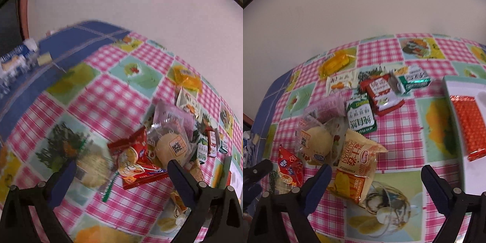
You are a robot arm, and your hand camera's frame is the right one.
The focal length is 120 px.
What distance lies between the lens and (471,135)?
0.128 m

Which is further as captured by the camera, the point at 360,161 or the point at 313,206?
the point at 360,161

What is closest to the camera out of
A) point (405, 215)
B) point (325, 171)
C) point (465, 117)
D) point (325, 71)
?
point (325, 171)

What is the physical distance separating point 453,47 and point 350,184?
17.71 inches

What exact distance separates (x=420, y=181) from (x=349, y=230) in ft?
0.454

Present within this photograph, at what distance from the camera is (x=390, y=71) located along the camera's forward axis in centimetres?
22.7

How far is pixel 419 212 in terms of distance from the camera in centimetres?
11.8

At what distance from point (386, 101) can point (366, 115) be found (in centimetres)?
3.9

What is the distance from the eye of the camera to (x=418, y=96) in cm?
20.7

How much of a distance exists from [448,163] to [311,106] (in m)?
0.268

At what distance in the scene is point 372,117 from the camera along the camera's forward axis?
186 mm

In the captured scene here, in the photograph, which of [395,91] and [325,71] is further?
[325,71]

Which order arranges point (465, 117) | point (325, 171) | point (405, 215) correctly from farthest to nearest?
point (465, 117)
point (405, 215)
point (325, 171)

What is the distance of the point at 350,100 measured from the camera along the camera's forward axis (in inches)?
8.33

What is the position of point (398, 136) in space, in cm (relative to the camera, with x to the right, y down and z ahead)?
(5.3, 2.4, 18.3)

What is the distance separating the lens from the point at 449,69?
0.216 metres

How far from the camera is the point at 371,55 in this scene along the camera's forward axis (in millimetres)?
309

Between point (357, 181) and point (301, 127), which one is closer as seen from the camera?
point (357, 181)

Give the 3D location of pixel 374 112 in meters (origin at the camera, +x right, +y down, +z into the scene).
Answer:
(0.016, -0.016, 0.200)

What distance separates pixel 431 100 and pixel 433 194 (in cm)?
17.2

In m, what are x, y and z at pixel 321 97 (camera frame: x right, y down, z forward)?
(-0.109, -0.062, 0.288)

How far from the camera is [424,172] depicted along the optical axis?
0.090 m

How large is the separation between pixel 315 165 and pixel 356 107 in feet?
0.428
